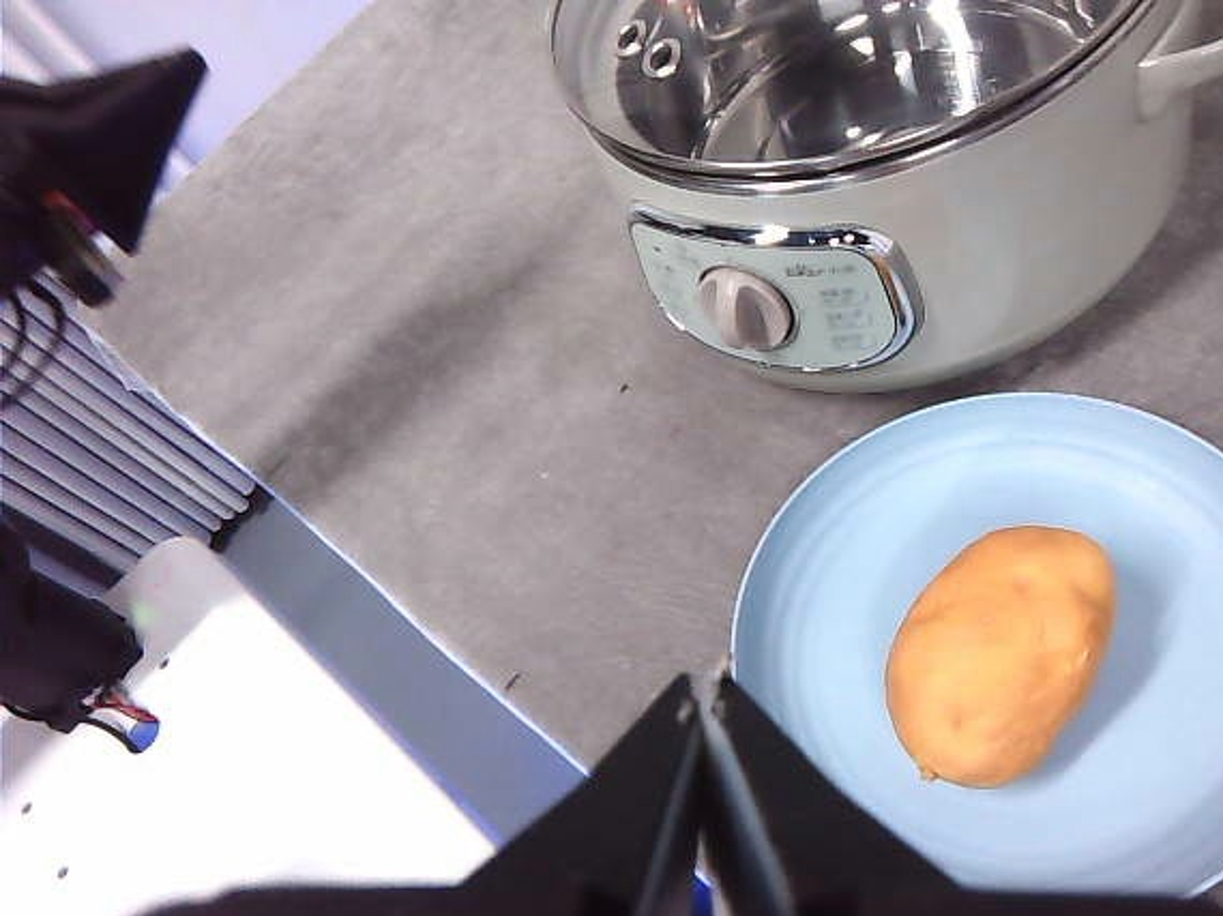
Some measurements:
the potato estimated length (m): 0.092
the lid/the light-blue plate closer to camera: light-blue plate
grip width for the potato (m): 0.060
